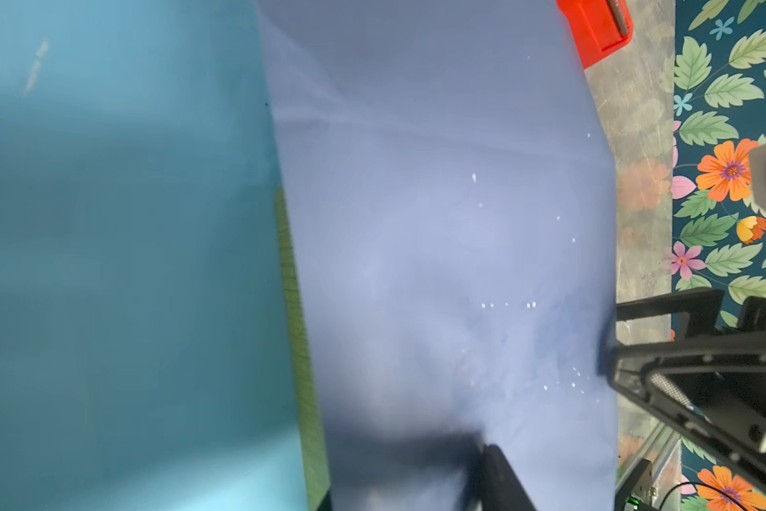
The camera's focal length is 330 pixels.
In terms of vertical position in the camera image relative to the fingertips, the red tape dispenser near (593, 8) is further up.
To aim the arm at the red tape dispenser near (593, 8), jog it 0.092 m to the right and 0.130 m up.
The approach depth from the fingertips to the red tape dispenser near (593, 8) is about 0.155 m.
